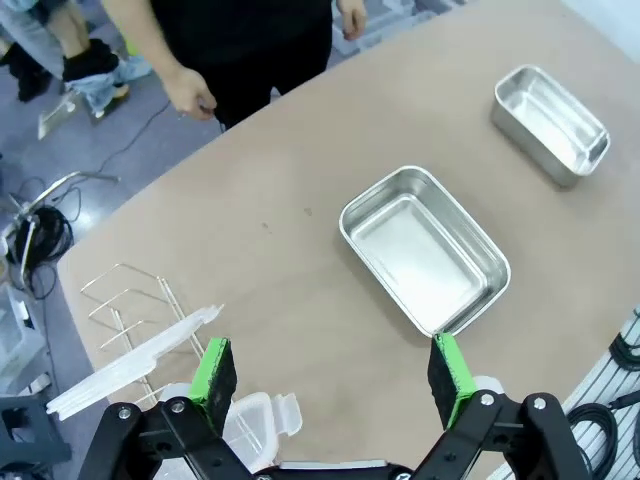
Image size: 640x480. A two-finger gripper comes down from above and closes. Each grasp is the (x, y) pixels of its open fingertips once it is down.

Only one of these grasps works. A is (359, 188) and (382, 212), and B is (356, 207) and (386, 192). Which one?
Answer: A

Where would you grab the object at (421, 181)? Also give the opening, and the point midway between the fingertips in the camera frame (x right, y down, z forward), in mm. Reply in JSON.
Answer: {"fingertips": [[440, 232], [470, 210]], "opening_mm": 51, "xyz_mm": [165, -24, 422]}

